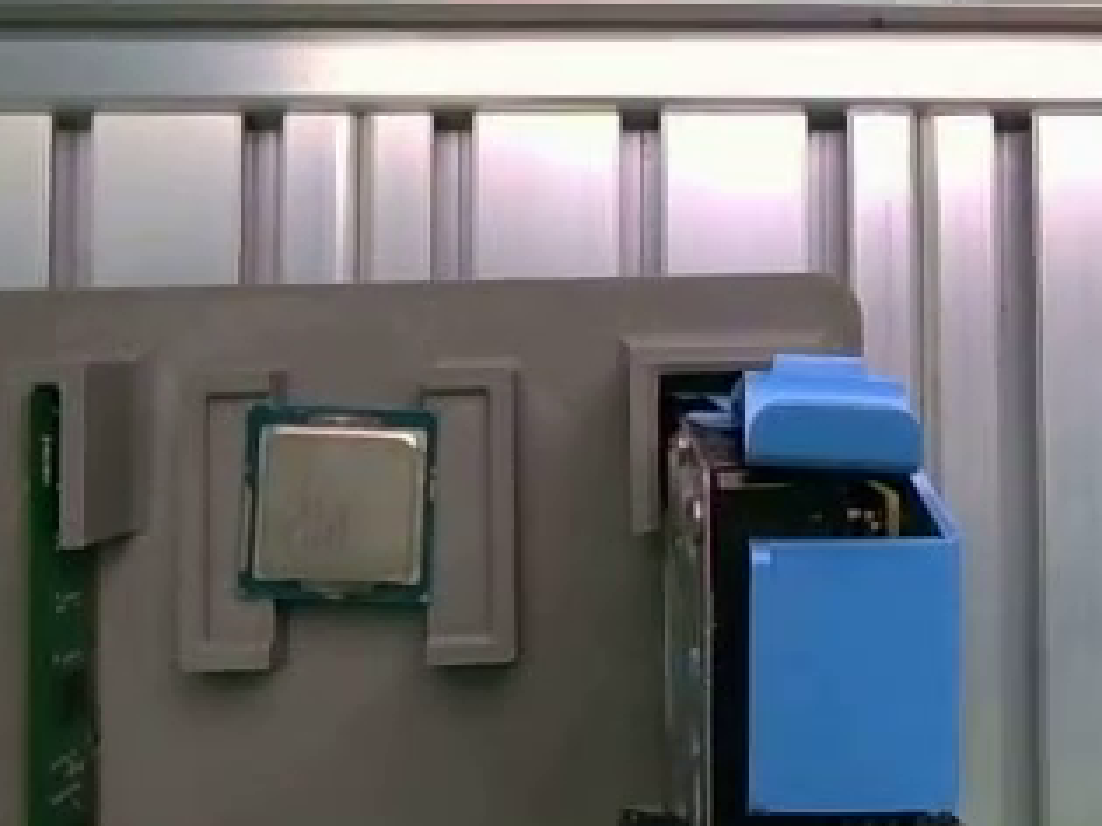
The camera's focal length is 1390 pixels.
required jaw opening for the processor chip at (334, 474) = 3cm
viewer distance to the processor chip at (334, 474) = 26cm
